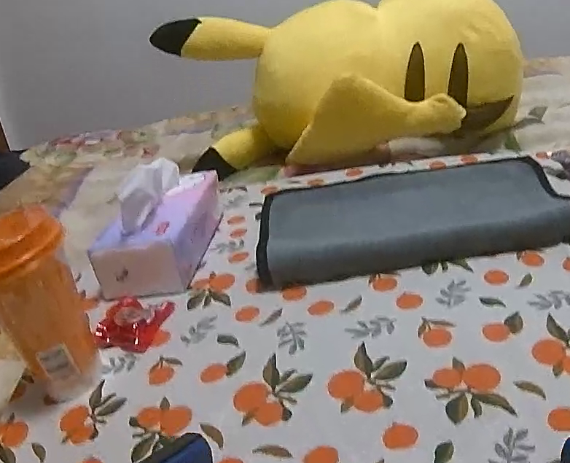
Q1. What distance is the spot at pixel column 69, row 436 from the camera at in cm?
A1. The camera is separated from the spot at pixel column 69, row 436 by 35.6 cm.

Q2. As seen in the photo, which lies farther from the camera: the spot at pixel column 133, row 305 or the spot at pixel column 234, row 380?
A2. Seen from the camera, of the spot at pixel column 133, row 305 and the spot at pixel column 234, row 380 the further one is the spot at pixel column 133, row 305.

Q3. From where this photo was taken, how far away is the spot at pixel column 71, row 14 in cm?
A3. The spot at pixel column 71, row 14 lies at roughly 171.0 cm from the camera.

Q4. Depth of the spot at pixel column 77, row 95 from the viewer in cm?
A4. The camera is separated from the spot at pixel column 77, row 95 by 184.9 cm.

